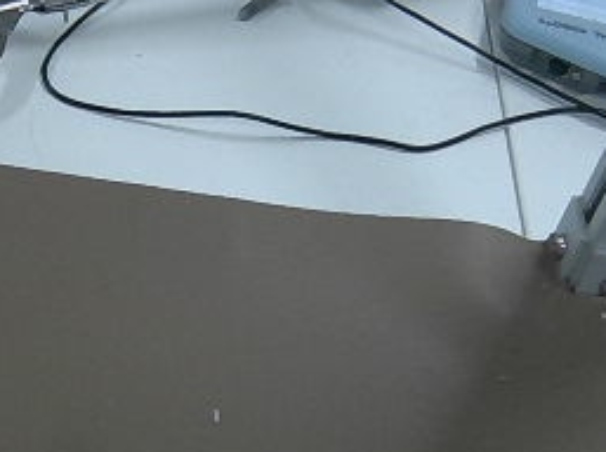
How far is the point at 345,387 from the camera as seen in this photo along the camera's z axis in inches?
14.71

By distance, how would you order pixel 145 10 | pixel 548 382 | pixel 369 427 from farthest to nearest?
pixel 145 10 > pixel 548 382 > pixel 369 427

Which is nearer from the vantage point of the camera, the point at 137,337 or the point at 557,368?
the point at 137,337

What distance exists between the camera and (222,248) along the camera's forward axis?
412 millimetres

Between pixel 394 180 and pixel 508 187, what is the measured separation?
0.221 ft

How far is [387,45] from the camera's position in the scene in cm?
74.0

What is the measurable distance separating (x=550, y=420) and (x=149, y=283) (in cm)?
14.7

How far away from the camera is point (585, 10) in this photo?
2.500ft

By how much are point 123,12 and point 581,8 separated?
0.301 m

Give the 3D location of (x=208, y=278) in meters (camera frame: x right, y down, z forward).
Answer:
(-0.034, 0.019, 0.399)

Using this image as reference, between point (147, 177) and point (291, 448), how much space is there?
0.283 m

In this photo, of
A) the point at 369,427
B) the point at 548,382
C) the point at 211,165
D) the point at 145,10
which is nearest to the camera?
the point at 369,427

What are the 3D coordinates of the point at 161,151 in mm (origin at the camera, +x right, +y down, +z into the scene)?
(-80, -42, 621)

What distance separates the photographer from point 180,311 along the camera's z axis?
15.16 inches

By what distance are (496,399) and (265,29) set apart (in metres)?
0.404

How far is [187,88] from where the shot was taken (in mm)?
668

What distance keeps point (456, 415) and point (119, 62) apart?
38.0 cm

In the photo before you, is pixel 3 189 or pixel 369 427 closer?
pixel 369 427

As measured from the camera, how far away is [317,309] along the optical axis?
1.305ft

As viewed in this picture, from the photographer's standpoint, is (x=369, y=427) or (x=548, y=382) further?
(x=548, y=382)

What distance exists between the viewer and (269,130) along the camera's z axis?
0.654 meters

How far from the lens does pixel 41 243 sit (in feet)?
1.301

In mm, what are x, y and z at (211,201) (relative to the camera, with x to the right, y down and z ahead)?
(-36, -10, 431)
